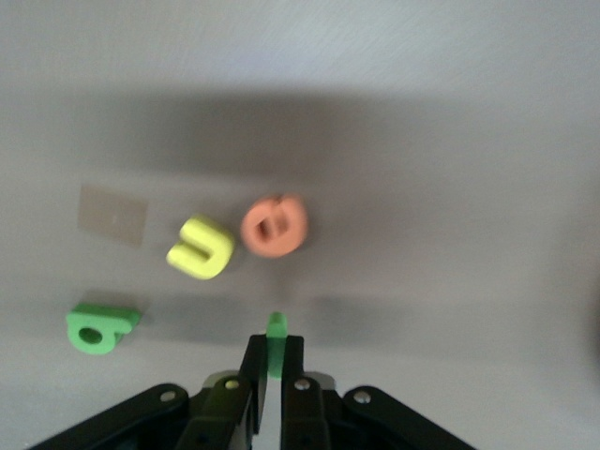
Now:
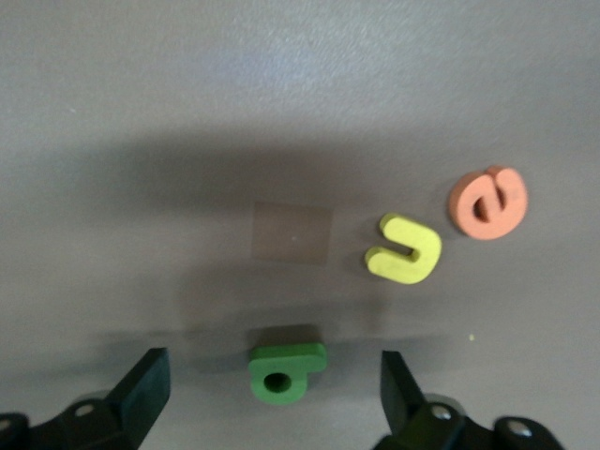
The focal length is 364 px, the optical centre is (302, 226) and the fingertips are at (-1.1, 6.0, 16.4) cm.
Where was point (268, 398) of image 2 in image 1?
[82, 347]
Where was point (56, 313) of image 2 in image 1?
out of view
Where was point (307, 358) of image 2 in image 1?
[115, 320]
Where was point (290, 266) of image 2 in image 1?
[109, 242]
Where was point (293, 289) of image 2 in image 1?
[112, 261]
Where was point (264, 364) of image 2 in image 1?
[80, 319]
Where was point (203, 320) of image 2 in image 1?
[32, 272]
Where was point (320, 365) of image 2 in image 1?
[126, 328]
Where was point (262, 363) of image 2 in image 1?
[78, 317]
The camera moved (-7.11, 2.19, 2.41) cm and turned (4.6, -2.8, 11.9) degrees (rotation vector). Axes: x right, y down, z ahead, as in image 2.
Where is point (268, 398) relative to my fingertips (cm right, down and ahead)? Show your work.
Match in image 1: (82, 347)
Lens distortion: small
With the camera's turn undone = (82, 347) rotated by (-4.6, 2.8, -11.9) degrees = (131, 418)
Disparity in x = 131 - 268 = -137 px
Pixels from centre = 131 - 302 = -171 px
Depth = (focal length × move right - pixels from centre × move ahead) / disparity = (364 × (-7.11) - (-171) × 2.41) / (-137) = (-2588.04 - (-412.11)) / (-137) = -2175.93 / (-137) = 15.9 cm
Right of the camera = (x - centre x) × depth / focal length = (268 - 302) × 15.9 / 364 = -1.5 cm
Down from the camera = (y - centre y) × depth / focal length = (398 - 226) × 15.9 / 364 = 7.5 cm
From the fingertips = (right, down, depth) - fingertips = (-1.5, 7.5, 15.9) - (-1.1, 6.0, 16.4) = (-0.4, 1.5, -0.5) cm
Between the fingers? maybe
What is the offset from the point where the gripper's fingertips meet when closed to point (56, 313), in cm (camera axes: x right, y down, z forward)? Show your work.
Match in image 1: out of view, so can't triangulate
Depth ≈ 15.1 cm
Right of the camera = (x - centre x) × depth / focal length = (56 - 302) × 15.1 / 364 = -10.2 cm
Down from the camera = (y - centre y) × depth / focal length = (313 - 226) × 15.1 / 364 = 3.6 cm
From the fingertips = (right, down, depth) - fingertips = (-10.2, 3.6, 15.1) - (-1.1, 6.0, 16.4) = (-9.1, -2.4, -1.3) cm
Between the fingers? no
